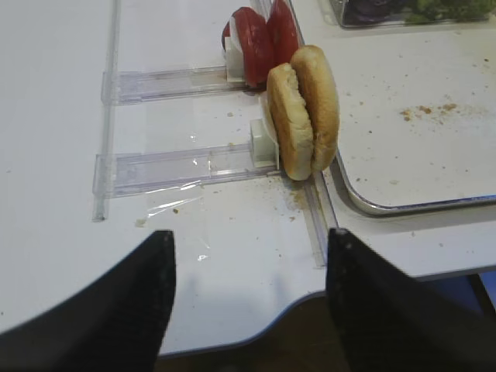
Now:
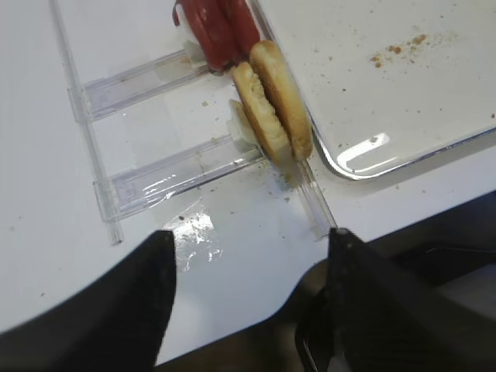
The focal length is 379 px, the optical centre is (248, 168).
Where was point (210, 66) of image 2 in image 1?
[246, 78]
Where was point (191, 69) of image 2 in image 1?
[225, 82]
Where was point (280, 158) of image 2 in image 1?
[298, 157]
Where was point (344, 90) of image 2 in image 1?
[370, 132]
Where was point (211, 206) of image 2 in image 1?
[211, 207]
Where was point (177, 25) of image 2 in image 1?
[227, 35]
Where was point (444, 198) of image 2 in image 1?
[463, 256]
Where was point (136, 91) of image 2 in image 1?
[167, 90]
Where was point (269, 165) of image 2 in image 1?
[280, 182]
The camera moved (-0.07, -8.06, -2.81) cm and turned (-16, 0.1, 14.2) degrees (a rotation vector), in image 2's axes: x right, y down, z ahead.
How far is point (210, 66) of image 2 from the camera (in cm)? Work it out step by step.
Same point in image 1: (246, 78)
Lens distortion: small
Corrected for the turn = (246, 78) rotated by (16, -0.1, -14.2) degrees = (206, -40)
Shift in y = -40 − 66 = -106 px
Pixels from centre = -40 − 168 = -208 px
Depth = (focal length × move down − pixels from centre × move ahead) ÷ shift = (379 × (-8.06) − (-208) × (-2.81)) ÷ (-106) = (-3054.74 − 584.48) ÷ (-106) = -3639.22 ÷ (-106) = 34.3 cm
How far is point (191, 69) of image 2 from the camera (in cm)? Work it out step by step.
Same point in image 1: (225, 82)
Lens distortion: small
Corrected for the turn = (225, 82) rotated by (16, -0.1, -14.2) degrees = (185, -29)
Shift in y = -29 − 69 = -98 px
Pixels from centre = -29 − 168 = -197 px
Depth = (focal length × move down − pixels from centre × move ahead) ÷ shift = (379 × (-8.06) − (-197) × (-2.81)) ÷ (-98) = (-3054.74 − 553.57) ÷ (-98) = -3608.31 ÷ (-98) = 36.8 cm
